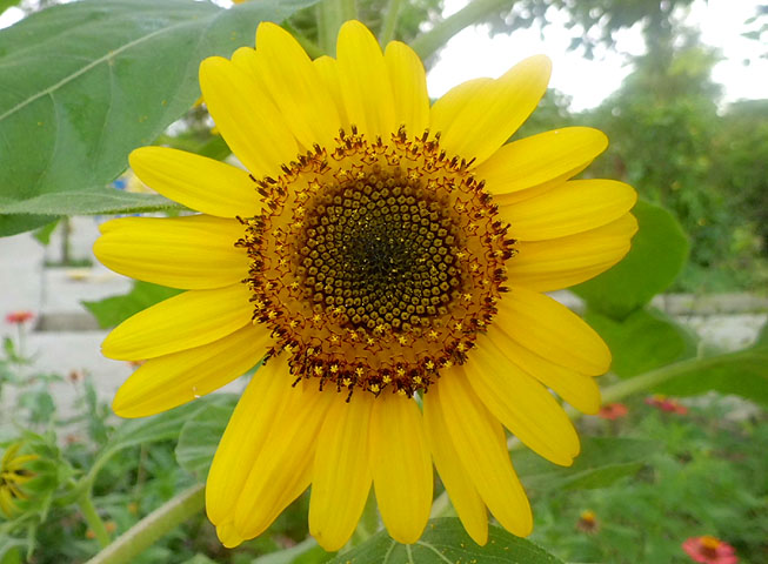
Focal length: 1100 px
If I'm looking through this camera, how far away is the flower stem @ (x=93, y=519)?
36.1 cm
If I'm looking through this camera, how far away is the green leaf @ (x=585, y=465)?
33.1 cm
If I'm looking through this camera, how far away is the brown ring of florets?
28.3 cm
If I'm looking through this camera, how far away is the yellow petal @ (x=482, y=450)?
26.1 cm
If I'm looking through this camera, how far away is the surface at (x=248, y=410)?
26.4 cm
